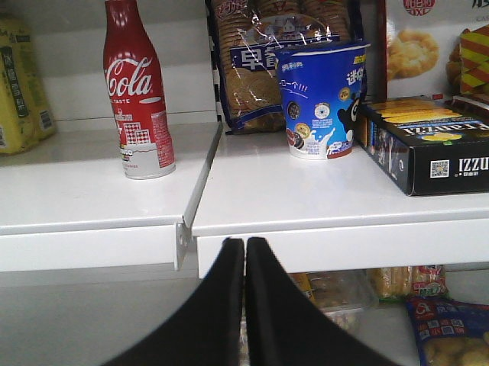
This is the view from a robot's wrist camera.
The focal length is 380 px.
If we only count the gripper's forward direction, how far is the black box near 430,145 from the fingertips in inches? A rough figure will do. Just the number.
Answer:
6
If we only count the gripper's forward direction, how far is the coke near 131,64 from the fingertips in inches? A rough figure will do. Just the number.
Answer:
10
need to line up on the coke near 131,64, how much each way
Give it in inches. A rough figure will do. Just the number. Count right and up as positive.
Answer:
-4, +2
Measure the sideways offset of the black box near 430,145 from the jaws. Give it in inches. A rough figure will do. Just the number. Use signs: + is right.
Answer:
+5
